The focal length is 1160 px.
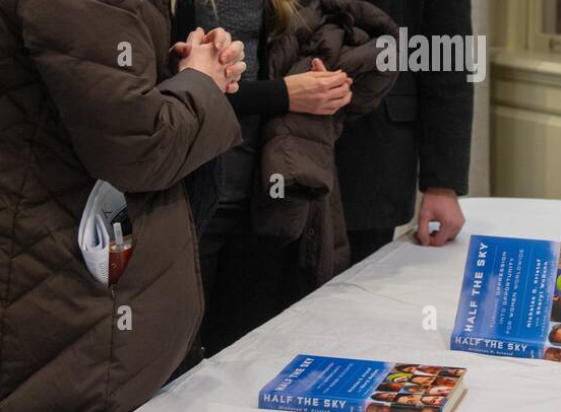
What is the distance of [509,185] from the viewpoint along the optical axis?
15.5 feet

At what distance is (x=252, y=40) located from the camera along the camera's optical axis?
2192 millimetres

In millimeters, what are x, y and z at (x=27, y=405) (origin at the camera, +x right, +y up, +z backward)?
(-322, -255, -1579)

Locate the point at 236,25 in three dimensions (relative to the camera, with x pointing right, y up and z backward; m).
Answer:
(-0.08, 0.33, -2.15)

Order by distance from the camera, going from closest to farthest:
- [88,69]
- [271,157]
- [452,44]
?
[88,69] → [271,157] → [452,44]

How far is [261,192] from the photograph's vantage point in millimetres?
2155

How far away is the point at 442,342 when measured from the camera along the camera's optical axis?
6.10 feet

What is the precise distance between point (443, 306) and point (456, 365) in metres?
0.29

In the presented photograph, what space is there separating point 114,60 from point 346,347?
624 mm

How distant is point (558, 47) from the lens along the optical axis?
4612mm

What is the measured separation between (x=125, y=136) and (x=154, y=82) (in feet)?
0.38

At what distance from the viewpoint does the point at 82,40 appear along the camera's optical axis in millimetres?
1485

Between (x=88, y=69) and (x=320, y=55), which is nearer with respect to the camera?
(x=88, y=69)

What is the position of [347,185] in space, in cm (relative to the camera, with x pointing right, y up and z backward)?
(15, 5, -257)

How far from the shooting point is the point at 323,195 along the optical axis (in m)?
2.18

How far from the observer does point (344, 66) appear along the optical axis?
222cm

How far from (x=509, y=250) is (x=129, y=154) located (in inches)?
28.6

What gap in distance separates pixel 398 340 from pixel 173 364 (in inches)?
15.3

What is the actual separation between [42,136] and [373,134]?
1133 mm

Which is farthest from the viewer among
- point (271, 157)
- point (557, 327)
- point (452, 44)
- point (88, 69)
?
point (452, 44)

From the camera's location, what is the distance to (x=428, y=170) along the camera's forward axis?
2.55 m

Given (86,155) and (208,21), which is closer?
(86,155)

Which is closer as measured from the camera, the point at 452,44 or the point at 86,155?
the point at 86,155
